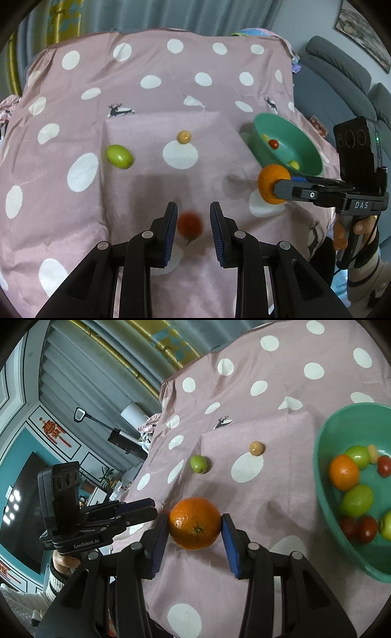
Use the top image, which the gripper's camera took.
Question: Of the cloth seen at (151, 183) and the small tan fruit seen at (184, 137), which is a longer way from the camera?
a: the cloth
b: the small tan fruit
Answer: b: the small tan fruit

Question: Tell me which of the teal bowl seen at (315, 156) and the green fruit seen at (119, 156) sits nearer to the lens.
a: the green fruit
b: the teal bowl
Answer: a: the green fruit

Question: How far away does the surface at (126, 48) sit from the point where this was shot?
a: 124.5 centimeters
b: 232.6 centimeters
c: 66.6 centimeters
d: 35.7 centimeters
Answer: d: 35.7 centimeters

